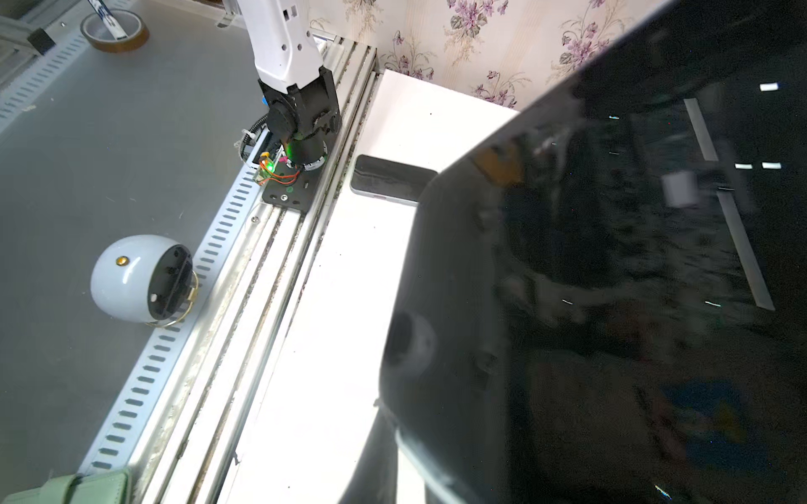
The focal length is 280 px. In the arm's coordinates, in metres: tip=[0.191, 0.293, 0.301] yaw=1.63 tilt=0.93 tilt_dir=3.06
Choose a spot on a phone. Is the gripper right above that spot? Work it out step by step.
Phone: pixel (382, 179)
Where the gripper would land: (365, 400)
Gap right in the image ≈ 0.011 m
Gap up in the image ≈ 0.312 m
Image right, in the arm's axes = (cos(yaw), sin(yaw)) = (cos(1.63), sin(1.63)) = (-0.059, 0.998)
Image up, in the arm's axes = (-sin(yaw), cos(yaw)) = (-0.998, -0.059)
Move = gap right × image right + gap up × image up = 0.011 × (-0.059, 0.998) + 0.312 × (-0.998, -0.059) = (-0.312, -0.007) m
New position = tip + move = (0.191, 0.293) + (-0.312, -0.007) = (-0.121, 0.286) m
Length of the move = √((-0.312)² + (-0.007)²) = 0.312 m
Lined up (within 0.02 m)? 0.312 ≥ 0.02, so no
